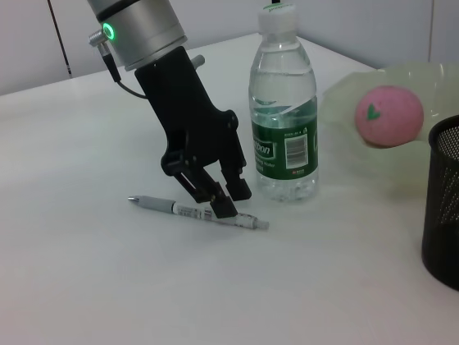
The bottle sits 42.0cm from the camera.
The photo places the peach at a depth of 50.5cm.
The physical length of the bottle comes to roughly 17.7cm.
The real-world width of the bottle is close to 5.7cm.
